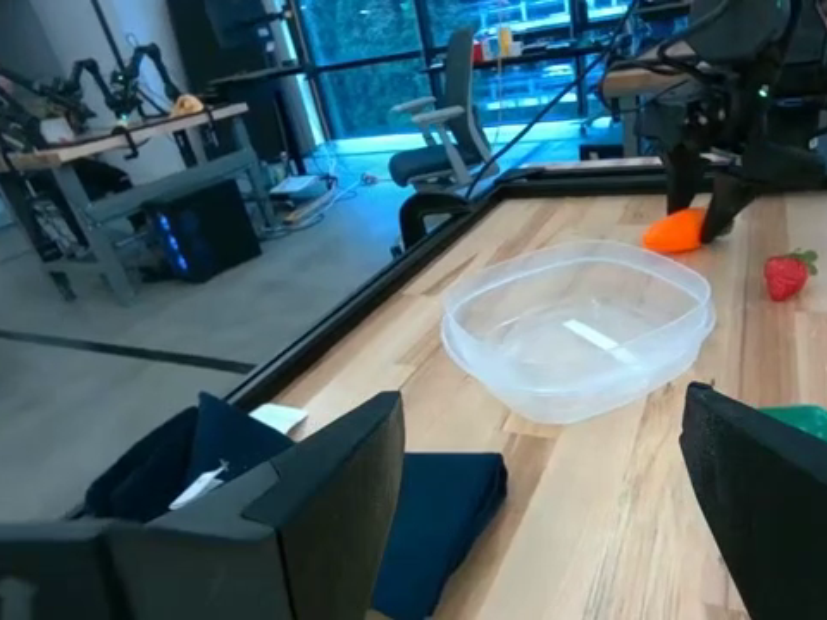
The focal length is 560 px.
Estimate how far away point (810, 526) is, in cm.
6.9
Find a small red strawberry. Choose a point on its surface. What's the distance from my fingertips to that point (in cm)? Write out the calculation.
Where the fingertips would meet: pixel (538, 414), depth ≈ 11.0 cm
Small red strawberry: pixel (788, 269), depth ≈ 42.7 cm
Ahead = object depth - fingertip depth = 42.7 - 11.0 = 31.7 cm
Right of the fingertips ≈ 22.2 cm
Down from the fingertips ≈ -5.5 cm
Total distance = √(ahead² + right² + down²) = √(31.7² + 22.2² + (-5.5)²) = 39.1 cm
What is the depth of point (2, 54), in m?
3.411
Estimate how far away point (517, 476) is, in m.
0.312
